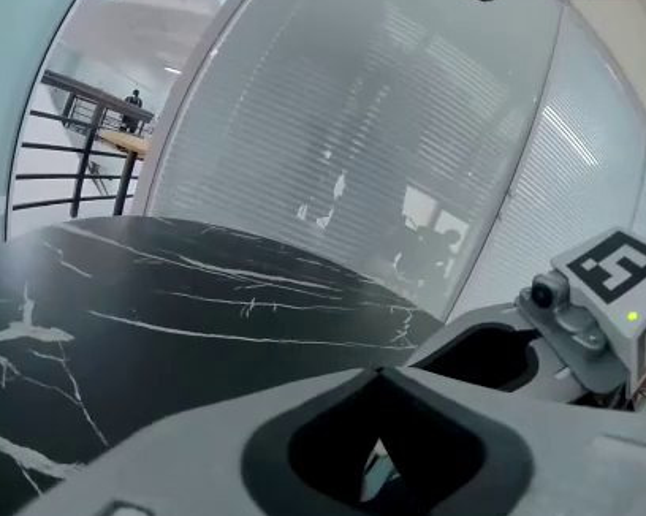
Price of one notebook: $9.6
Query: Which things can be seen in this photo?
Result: A black veined table, a grey gripper, a black-and-white square marker, frosted glass panels and a dark railing.
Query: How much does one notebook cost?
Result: It costs $9.6.
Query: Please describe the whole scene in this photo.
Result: A grey gripper with dark-edged openings reaches over a black table with white marble-like veins. Behind it are frosted glass panels with faint horizontal lines and some reflections. At the upper left, a dark railing and a bright area beyond can be seen.
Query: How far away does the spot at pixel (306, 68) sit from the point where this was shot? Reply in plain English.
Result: I'd say 61.3 cm.
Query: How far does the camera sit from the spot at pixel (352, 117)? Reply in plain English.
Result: About 64.6 cm from the camera.
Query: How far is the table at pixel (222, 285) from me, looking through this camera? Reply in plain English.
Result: Close to 34.9 cm.
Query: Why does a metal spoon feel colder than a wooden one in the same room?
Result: Metal conducts heat away from your hand faster than wood does.
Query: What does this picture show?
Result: It shows a close view from a grey gripper over a black marble-patterned table, with large frosted glass panels behind it.
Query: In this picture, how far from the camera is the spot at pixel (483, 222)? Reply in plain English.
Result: Looks like 71.2 cm.
